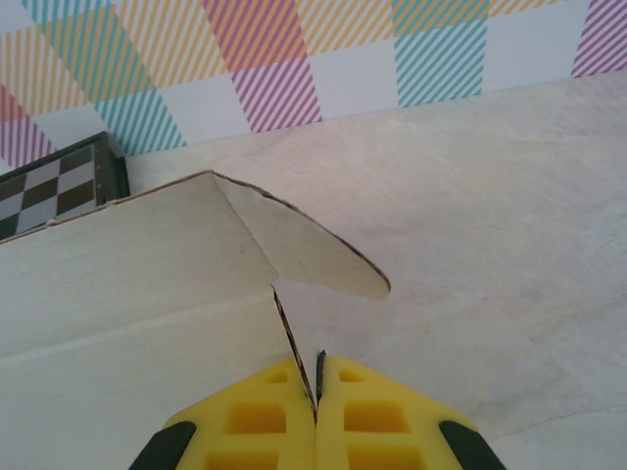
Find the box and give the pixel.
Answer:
(128, 284)

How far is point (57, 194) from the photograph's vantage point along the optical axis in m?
0.399

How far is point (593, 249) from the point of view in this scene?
263 mm

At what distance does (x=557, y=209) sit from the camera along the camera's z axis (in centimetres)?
29.2

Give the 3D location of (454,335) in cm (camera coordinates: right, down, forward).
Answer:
(9.3, 6.3, 24.6)

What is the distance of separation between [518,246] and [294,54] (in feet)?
0.931

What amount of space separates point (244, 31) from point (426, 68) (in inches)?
7.51

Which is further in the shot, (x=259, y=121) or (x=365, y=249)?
(x=259, y=121)

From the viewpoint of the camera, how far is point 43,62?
0.416 m

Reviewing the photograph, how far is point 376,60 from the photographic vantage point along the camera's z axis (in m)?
0.397

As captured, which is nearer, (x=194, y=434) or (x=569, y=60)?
(x=194, y=434)

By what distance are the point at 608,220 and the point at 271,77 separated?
13.16 inches

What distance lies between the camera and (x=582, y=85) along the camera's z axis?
0.384 meters

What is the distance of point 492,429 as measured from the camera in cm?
20.6

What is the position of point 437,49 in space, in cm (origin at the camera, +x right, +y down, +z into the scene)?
(13.0, -18.9, 38.6)

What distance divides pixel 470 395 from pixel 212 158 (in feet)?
1.181

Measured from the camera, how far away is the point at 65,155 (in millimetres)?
454

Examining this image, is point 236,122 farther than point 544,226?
Yes
